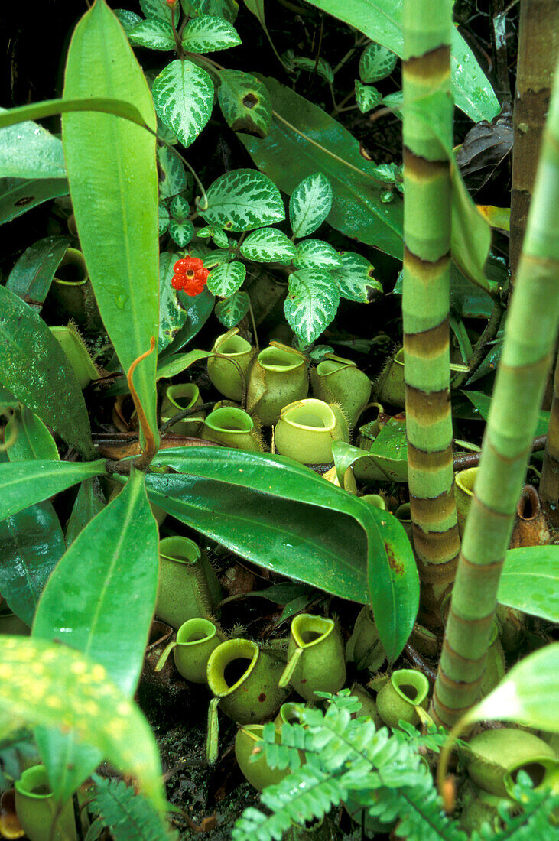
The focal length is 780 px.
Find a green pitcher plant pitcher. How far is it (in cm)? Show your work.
Location: (242, 686)
Edges: (212, 761), (257, 646)
Size in the image = √((257 - 212)² + (761 - 646)²) = 123 px
Physical size ≈ 7.2 cm
Distance from the camera = focal length · physical size / size in the image = 780 · 7.2 / 123 = 45.7 cm
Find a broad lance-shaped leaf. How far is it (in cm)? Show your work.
Location: (101, 612)
Edges: (60, 799), (134, 471)
Size in the image = √((134 - 60)² + (799 - 471)²) = 336 px
Physical size ≈ 16.1 cm
Distance from the camera = focal length · physical size / size in the image = 780 · 16.1 / 336 = 37.4 cm
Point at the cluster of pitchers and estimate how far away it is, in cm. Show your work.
Location: (272, 401)
Edges: (165, 394), (366, 404)
Size in the image = √((366 - 165)² + (404 - 394)²) = 201 px
Physical size ≈ 15.0 cm
Distance from the camera = focal length · physical size / size in the image = 780 · 15.0 / 201 = 58.2 cm
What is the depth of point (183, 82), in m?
0.548
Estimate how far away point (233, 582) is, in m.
0.539
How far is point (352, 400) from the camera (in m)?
0.597
